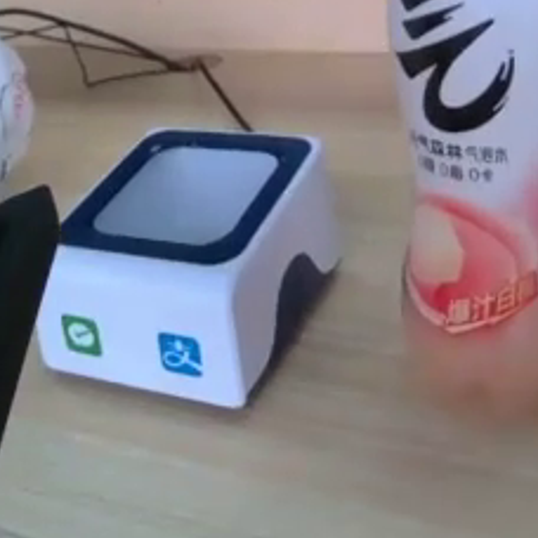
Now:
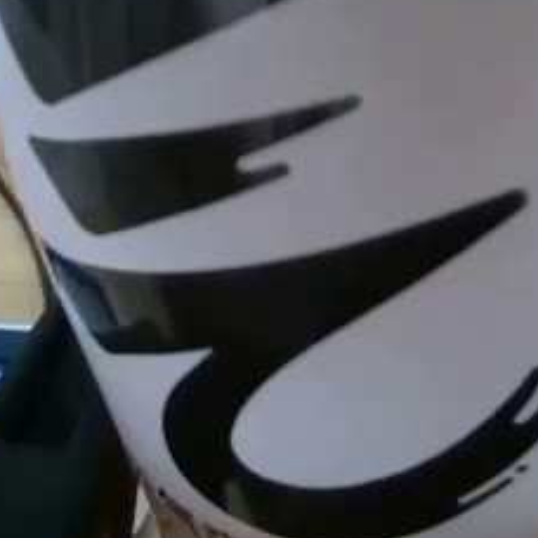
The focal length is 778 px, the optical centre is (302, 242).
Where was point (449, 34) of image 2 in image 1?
out of view
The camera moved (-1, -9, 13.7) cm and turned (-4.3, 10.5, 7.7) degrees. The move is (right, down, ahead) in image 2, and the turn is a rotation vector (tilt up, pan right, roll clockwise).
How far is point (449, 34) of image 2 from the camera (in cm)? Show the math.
Same point in image 1: out of view, so can't triangulate
Estimated depth ≈ 5.0 cm
